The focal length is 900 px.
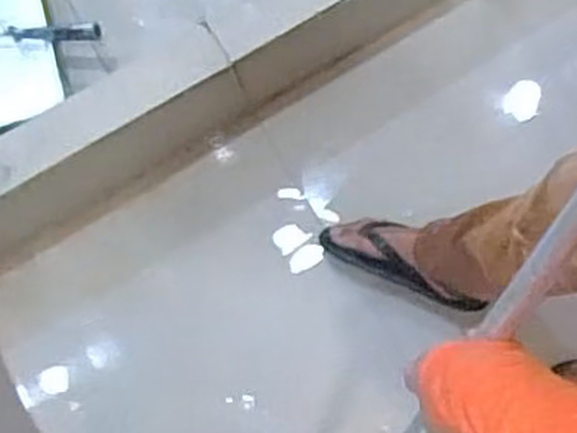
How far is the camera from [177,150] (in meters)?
1.414

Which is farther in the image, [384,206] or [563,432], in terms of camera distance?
[384,206]

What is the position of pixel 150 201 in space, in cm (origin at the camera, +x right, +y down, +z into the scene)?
(-20.9, -2.3, 142.6)

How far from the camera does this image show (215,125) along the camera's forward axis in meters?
1.406

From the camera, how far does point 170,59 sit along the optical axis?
1313mm

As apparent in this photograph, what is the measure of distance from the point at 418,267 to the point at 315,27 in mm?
388

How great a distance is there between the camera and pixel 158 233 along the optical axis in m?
1.413

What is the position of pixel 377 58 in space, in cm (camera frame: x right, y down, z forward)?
(14.3, -25.2, 144.2)

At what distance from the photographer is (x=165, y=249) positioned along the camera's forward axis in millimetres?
1410

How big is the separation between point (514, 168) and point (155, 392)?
2.129 feet

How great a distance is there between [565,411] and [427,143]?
97.2 centimetres

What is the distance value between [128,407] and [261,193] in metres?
0.377

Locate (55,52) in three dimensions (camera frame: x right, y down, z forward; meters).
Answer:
(-0.358, -0.254, 1.458)

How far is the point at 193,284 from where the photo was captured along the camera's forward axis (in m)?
1.402

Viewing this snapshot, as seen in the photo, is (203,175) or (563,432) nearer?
(563,432)

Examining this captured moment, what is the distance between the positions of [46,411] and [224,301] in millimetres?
298

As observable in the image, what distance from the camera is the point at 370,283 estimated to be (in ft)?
4.450

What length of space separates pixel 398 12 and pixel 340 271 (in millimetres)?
416

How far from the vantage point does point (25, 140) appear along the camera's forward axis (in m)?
1.300

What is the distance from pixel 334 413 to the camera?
134.1cm
